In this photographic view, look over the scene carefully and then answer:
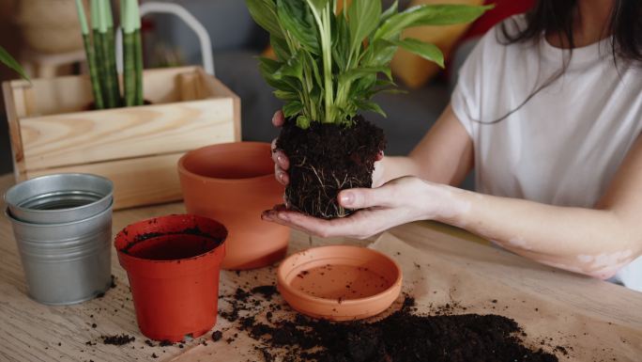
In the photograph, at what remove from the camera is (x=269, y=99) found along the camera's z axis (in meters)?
3.03

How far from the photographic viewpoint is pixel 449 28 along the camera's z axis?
285 cm

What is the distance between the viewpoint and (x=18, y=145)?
46.0 inches

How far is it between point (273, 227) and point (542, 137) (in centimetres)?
64

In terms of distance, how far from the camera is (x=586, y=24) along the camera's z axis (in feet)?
4.25

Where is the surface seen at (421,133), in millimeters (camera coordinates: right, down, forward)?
(421, -200, 2656)

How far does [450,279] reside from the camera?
39.9 inches

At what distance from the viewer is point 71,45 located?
10.6ft

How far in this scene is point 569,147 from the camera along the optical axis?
1305mm

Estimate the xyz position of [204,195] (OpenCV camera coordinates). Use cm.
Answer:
(-18, 2, 100)

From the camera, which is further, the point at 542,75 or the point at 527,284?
the point at 542,75

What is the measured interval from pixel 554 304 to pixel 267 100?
7.39 ft

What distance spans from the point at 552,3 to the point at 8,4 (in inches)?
126

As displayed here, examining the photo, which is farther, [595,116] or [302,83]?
[595,116]

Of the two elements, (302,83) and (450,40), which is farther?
(450,40)

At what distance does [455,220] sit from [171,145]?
59cm

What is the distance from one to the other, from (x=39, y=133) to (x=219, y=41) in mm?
2520

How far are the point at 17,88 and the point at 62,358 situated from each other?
73 cm

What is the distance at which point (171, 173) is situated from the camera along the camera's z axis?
1.29 metres

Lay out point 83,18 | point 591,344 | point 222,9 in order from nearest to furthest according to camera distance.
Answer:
1. point 591,344
2. point 83,18
3. point 222,9

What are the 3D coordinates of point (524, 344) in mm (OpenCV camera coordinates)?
(272, 218, 851)

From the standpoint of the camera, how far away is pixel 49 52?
319 centimetres

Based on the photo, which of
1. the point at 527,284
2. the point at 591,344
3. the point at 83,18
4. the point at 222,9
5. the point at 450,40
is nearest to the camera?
the point at 591,344
